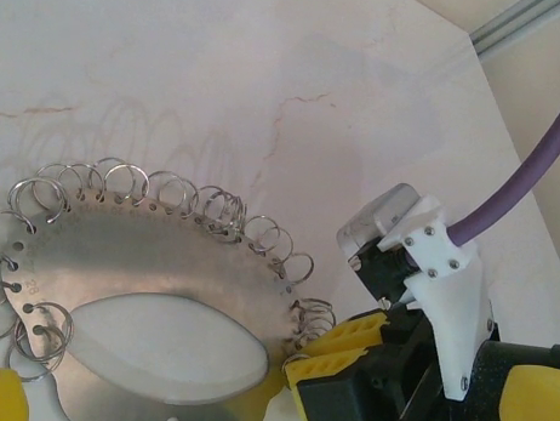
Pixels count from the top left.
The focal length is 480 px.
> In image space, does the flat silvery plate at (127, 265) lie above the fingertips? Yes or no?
Yes.
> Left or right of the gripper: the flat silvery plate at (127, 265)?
Left.
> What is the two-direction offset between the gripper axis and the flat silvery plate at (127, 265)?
Left 2.6 inches, then down 2.0 inches.
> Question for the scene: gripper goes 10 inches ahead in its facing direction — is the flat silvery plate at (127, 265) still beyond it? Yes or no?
No.
